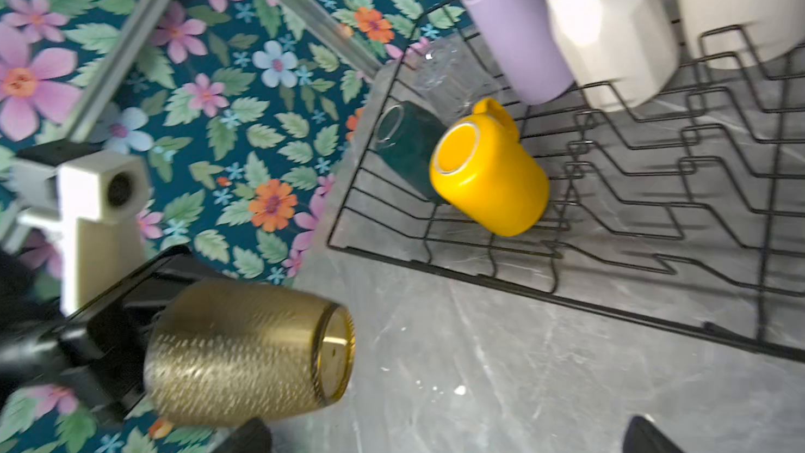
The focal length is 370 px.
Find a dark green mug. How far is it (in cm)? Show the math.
Location: (408, 148)
Edges: (398, 176), (444, 125)
Span in the image = √((444 - 398)² + (176 - 125)²) = 69 px
Physical span ≈ 7.4 cm
Distance from the camera = focal length · physical span / span in the image = 370 · 7.4 / 69 = 39.7 cm
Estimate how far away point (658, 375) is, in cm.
27.0
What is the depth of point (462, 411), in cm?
37.0
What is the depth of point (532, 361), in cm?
34.0
